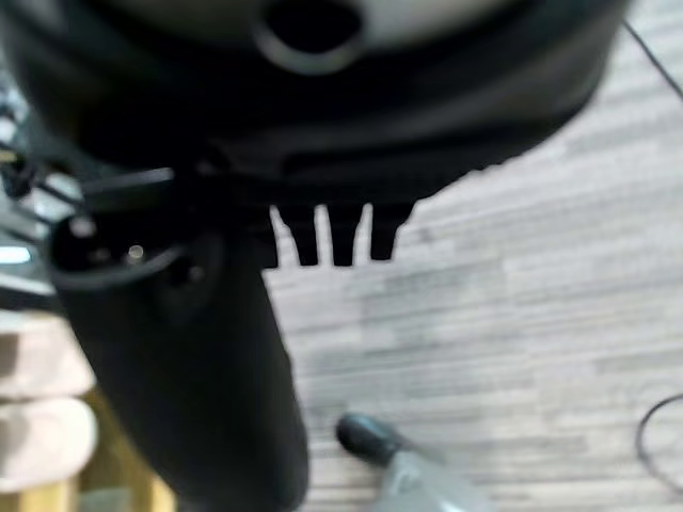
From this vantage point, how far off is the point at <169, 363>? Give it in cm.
6.3 centimeters.
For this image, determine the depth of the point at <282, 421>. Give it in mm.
85 millimeters.
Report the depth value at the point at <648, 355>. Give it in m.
0.483 meters.
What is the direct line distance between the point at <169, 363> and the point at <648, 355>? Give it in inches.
26.2 inches.
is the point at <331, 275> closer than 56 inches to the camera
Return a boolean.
True
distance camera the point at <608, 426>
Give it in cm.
47.7 centimeters.
